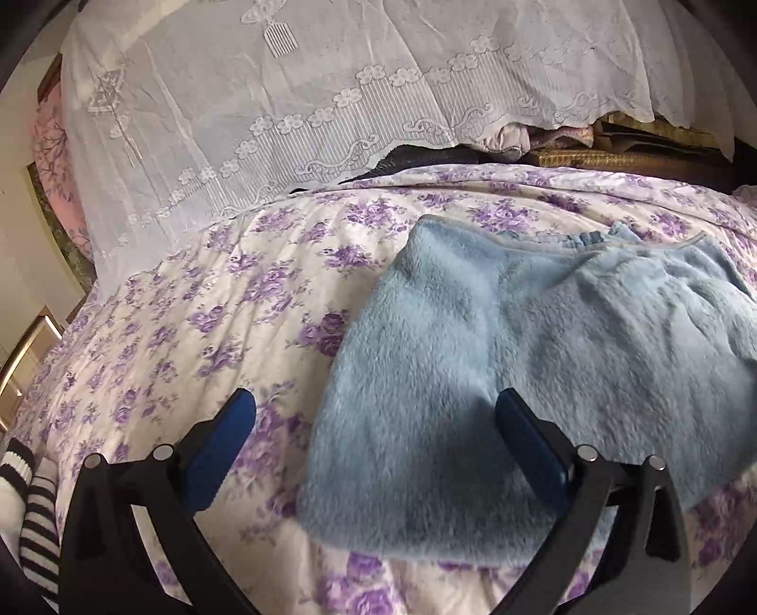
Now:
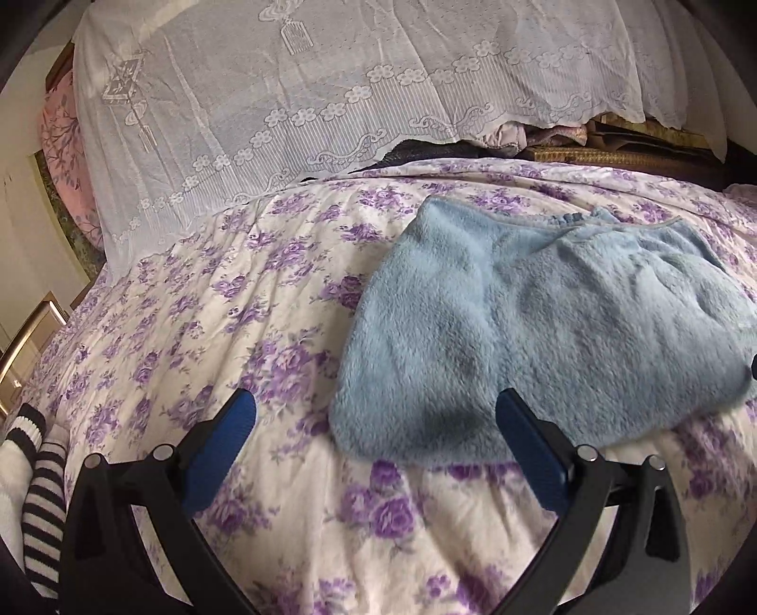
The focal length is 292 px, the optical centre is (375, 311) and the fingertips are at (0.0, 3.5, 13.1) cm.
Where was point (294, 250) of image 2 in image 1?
[274, 277]
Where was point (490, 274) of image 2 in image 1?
[495, 316]
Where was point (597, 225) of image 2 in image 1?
[619, 248]
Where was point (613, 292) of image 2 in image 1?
[646, 350]
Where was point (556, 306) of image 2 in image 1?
[577, 370]
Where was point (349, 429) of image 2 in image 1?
[321, 519]
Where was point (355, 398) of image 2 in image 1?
[328, 477]
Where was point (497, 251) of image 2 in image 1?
[504, 287]
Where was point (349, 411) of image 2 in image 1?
[322, 493]
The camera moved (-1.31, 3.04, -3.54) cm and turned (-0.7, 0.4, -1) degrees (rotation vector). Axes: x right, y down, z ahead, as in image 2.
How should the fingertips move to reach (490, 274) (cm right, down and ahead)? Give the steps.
Same point in image 1: (495, 316)
Lens distortion: too large to triangulate
Depth ≈ 18.1 cm
Right of the camera ≈ 7.6 cm
Down from the camera ≈ -2.4 cm
From the fingertips = (right, down, depth) - fingertips = (7.6, -2.4, 18.1) - (0.0, 3.5, 13.1) = (7.6, -5.9, 5.0) cm
Between the fingers? no
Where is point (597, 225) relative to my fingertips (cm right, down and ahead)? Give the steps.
Same point in image 1: (619, 248)
Lens distortion: too large to triangulate
Depth ≈ 20.1 cm
Right of the camera ≈ 20.3 cm
Down from the camera ≈ -7.8 cm
From the fingertips = (right, down, depth) - fingertips = (20.3, -7.8, 20.1) - (0.0, 3.5, 13.1) = (20.3, -11.3, 7.0) cm
Between the fingers? no
